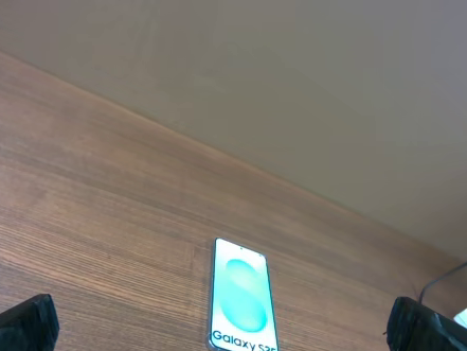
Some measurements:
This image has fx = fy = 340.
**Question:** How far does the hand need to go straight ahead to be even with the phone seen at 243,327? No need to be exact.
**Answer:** That'd be 16 centimeters.

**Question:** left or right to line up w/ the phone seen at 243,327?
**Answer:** My answer: right.

